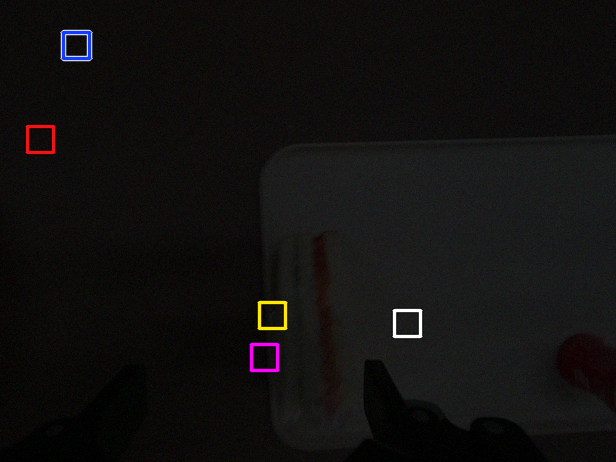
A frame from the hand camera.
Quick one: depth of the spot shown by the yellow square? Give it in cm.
About 33.1 cm.
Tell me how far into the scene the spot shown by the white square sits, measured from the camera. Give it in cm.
The depth is 33.5 cm.
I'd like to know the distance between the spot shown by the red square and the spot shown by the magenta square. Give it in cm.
I get 26.9 cm.
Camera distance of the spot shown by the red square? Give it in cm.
31.4 cm, roughly.
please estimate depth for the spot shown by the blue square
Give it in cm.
About 31.1 cm from the camera.
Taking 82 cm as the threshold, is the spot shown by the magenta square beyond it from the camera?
No
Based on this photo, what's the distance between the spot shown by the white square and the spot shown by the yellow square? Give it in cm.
About 12.1 cm apart.
